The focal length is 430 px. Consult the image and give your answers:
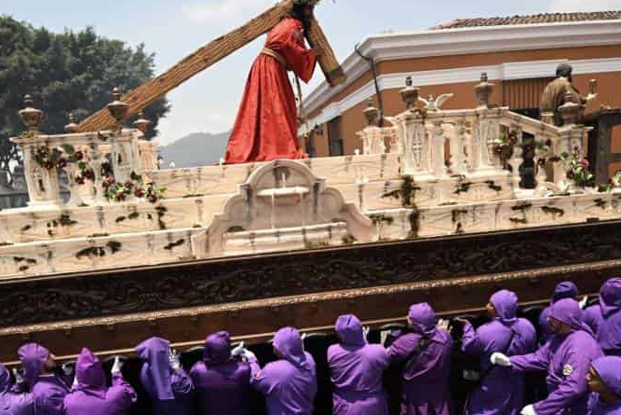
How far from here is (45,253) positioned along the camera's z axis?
4945 mm

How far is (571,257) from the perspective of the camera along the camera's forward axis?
6.53m

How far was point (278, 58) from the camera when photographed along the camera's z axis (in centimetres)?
763

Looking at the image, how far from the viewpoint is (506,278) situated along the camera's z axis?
6.13 m

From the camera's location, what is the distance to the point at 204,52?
8152 millimetres

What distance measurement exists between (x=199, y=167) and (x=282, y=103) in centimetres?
176

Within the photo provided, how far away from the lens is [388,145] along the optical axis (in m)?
9.32

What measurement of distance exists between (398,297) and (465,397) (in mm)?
1636

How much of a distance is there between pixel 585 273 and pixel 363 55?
11100 millimetres

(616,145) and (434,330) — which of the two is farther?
(616,145)

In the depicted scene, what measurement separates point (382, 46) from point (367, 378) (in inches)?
500

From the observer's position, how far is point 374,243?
569cm

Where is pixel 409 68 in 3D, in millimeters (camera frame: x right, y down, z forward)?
(3111, -4383, 15083)

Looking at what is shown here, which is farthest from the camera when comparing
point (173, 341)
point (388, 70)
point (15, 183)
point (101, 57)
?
point (101, 57)

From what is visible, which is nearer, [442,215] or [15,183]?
[442,215]

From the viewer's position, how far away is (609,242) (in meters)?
6.70

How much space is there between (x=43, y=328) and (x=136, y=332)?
3.51ft

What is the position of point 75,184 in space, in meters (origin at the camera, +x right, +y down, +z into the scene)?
(-3.51, -0.33, 6.31)

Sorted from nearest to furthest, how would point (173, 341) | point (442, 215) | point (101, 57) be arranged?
1. point (173, 341)
2. point (442, 215)
3. point (101, 57)

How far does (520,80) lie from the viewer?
15.5 m

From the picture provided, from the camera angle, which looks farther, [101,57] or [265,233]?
[101,57]

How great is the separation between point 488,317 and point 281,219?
278 centimetres

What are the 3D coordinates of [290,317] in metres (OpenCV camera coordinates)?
(-0.27, 1.42, 5.44)
